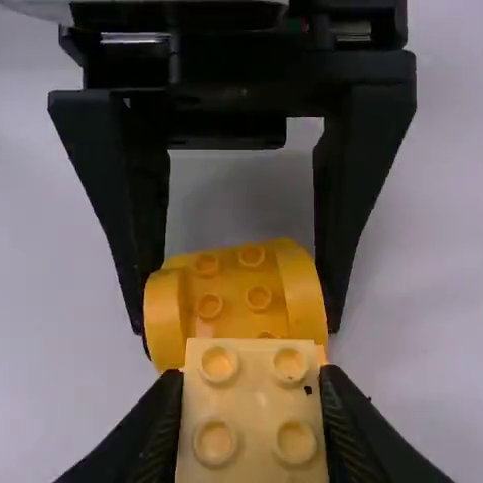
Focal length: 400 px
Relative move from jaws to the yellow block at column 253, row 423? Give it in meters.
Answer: Left 0.001m, down 0.000m and back 0.009m.
